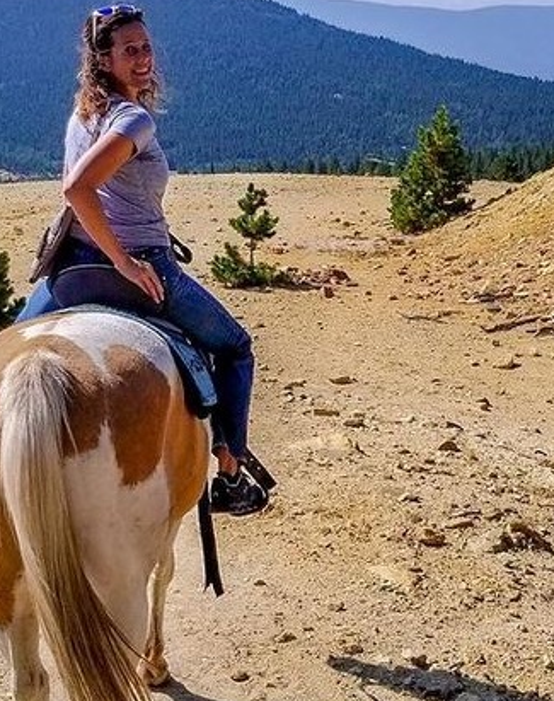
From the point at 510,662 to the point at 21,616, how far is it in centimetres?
255

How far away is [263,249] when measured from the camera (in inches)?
773

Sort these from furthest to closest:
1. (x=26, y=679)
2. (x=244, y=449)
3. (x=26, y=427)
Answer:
(x=244, y=449), (x=26, y=679), (x=26, y=427)

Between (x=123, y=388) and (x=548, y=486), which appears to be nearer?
(x=123, y=388)

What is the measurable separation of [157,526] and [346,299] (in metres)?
11.8

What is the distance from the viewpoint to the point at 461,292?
15.2 m

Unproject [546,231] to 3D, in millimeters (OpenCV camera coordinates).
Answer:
(4349, -1924, 16673)

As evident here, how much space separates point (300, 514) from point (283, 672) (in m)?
1.81

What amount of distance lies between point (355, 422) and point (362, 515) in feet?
6.66

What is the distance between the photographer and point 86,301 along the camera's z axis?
3.91 m

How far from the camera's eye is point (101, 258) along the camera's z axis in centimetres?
394

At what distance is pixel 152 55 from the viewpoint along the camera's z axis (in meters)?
3.85

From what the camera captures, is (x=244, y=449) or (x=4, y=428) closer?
(x=4, y=428)

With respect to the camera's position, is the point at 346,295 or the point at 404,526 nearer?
the point at 404,526

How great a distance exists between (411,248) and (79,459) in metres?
16.5

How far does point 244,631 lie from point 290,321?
8.43 meters

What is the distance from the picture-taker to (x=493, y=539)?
20.1ft

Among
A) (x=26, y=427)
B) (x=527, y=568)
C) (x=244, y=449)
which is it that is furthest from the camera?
(x=527, y=568)

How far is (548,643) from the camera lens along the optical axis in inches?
200

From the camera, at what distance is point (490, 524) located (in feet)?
21.0

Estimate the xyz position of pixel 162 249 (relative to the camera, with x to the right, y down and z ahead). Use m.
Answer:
(-0.45, -0.40, 4.06)

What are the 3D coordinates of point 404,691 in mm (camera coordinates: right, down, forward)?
(600, 1600, 4755)

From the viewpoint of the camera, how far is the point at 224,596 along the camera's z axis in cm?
568
